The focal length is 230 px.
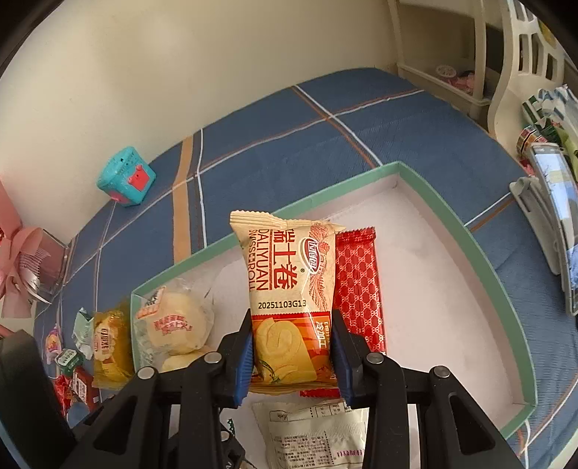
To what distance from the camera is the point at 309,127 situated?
285 millimetres

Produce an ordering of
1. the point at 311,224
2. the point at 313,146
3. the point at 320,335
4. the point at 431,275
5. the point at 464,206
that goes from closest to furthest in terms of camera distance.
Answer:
the point at 320,335 < the point at 311,224 < the point at 431,275 < the point at 464,206 < the point at 313,146

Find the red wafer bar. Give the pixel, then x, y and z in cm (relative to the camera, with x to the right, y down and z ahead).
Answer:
(357, 286), at (4.8, 3.6, 15.0)

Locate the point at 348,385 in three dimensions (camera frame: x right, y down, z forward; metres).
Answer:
(0.020, 0.051, 0.063)

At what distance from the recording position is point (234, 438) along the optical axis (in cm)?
7.4

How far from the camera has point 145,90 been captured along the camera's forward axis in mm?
300

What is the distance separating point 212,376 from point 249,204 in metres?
0.20

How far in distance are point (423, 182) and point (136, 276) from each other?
13.10 inches

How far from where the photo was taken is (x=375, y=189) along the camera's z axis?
19.2 centimetres

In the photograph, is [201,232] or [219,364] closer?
[219,364]

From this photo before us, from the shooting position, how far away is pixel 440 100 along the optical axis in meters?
0.26

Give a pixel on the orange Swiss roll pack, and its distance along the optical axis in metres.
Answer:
(287, 290), 0.098 metres

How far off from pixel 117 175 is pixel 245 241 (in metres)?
0.32

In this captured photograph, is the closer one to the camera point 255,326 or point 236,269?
point 255,326

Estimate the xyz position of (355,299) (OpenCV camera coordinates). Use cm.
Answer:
(4.6, 4.4, 14.6)

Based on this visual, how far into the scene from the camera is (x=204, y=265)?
7.85 inches

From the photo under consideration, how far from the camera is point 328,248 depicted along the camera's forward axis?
0.11 m

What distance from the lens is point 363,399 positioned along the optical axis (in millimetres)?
58

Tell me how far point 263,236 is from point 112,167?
34.7 centimetres
